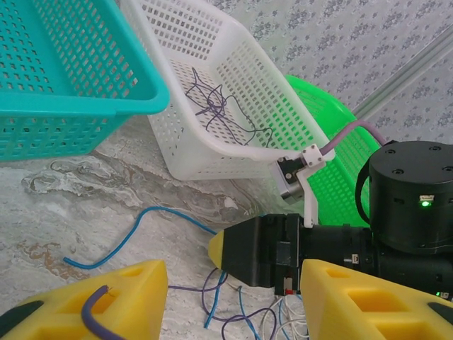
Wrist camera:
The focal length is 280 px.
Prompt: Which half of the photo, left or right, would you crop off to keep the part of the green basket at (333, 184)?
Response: Left

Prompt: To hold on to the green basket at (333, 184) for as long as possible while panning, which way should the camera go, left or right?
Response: Right

